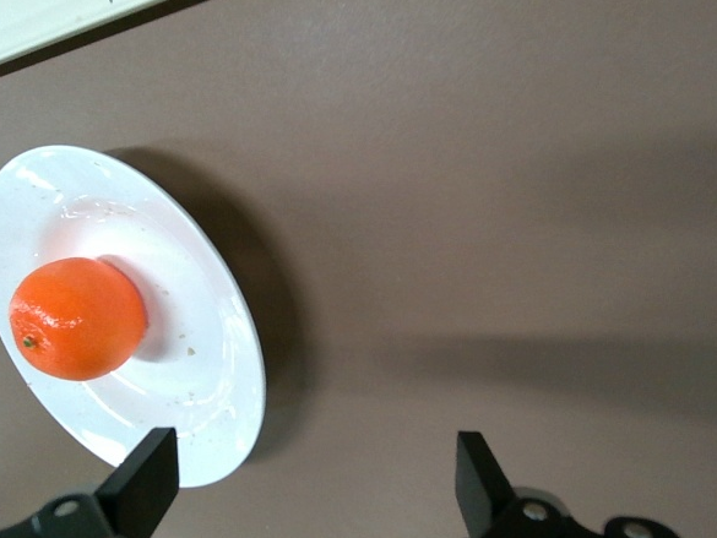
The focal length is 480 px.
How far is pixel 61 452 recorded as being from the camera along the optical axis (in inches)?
16.51

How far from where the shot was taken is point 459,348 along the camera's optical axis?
9.31 inches

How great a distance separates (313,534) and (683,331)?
0.264m

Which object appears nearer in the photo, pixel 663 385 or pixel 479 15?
pixel 479 15

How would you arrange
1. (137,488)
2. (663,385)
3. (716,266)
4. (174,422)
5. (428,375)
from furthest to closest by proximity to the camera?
(174,422) → (428,375) → (663,385) → (716,266) → (137,488)

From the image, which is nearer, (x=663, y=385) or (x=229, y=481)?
(x=663, y=385)

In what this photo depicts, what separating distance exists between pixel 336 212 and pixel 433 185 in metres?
0.051

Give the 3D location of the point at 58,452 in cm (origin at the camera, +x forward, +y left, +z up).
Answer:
(42.1, 27.2, -16.6)

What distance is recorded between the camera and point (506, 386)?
0.767ft

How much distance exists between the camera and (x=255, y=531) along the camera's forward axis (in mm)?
349

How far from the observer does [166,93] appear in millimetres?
250

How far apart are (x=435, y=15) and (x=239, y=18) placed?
0.306 feet

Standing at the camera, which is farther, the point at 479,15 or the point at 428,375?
the point at 428,375

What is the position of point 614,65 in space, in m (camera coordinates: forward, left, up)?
(0.174, -0.094, 0.075)

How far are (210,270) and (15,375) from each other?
0.282 meters

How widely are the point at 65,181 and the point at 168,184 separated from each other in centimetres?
5.6

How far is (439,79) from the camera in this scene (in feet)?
0.649

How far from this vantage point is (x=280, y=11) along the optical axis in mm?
213

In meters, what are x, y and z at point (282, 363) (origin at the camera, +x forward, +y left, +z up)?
(0.284, 0.046, -0.057)

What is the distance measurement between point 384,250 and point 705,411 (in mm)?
156

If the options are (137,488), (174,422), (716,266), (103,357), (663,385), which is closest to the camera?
(137,488)

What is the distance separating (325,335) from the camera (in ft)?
0.868

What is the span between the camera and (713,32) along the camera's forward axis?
161mm
